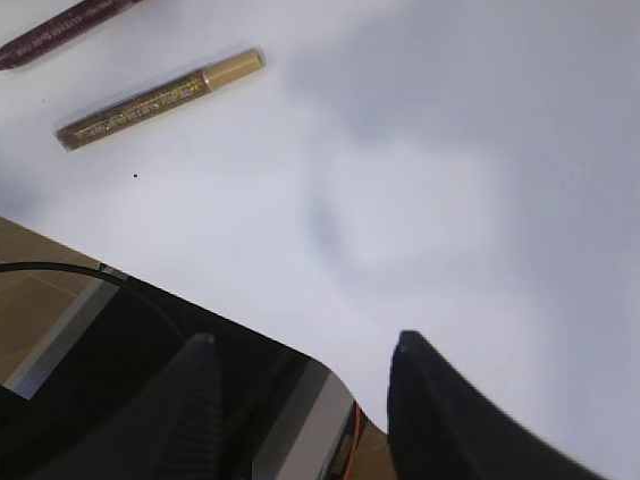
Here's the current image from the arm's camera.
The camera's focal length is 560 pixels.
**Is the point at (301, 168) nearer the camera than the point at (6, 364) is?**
yes

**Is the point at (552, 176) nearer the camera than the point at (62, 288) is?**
yes

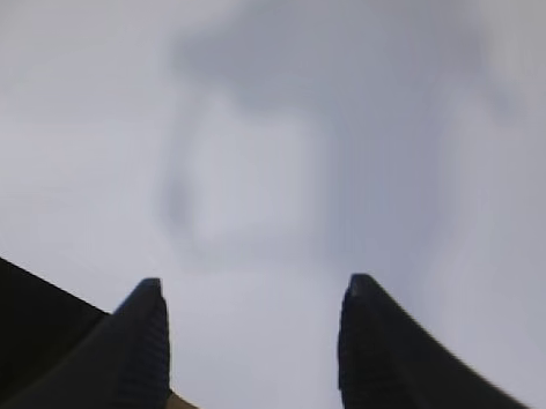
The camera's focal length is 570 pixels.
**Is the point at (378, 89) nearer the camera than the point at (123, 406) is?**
no

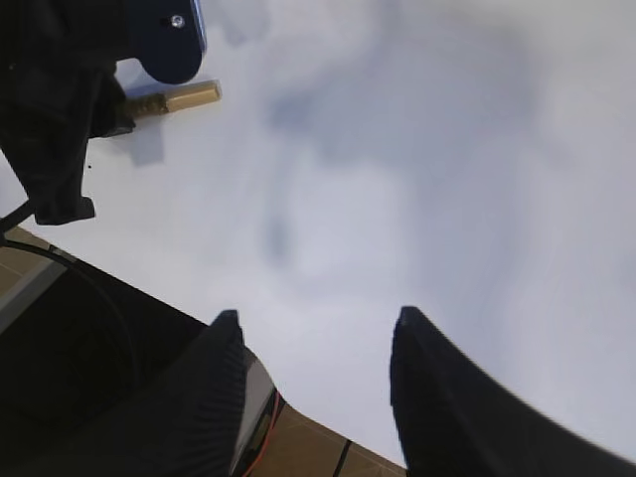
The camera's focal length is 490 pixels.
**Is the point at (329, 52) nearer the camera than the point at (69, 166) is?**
no

